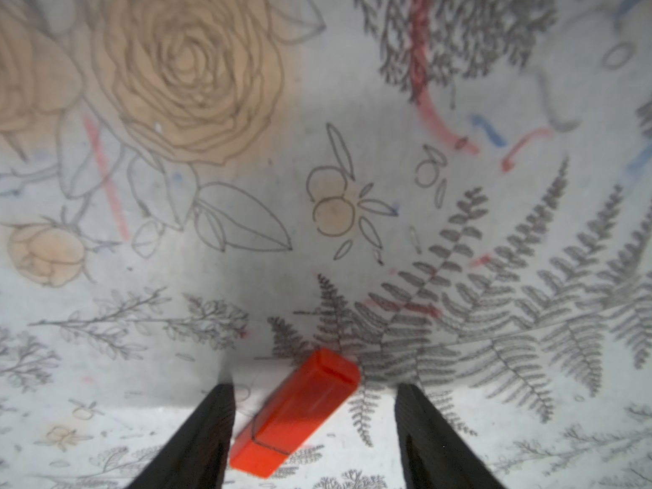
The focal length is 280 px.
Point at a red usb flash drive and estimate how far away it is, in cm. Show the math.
Location: (317, 388)
Edge pixels: (272, 394), (311, 433)
Apparent span = √((311 − 272)² + (433 − 394)²) = 55 px
Real span ≈ 1.9 cm
Depth = focal length × real span / apparent span = 280 × 1.9 / 55 = 9.7 cm
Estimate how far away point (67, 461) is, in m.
0.10
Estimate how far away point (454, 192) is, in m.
0.07
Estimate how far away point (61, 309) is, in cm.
7.8
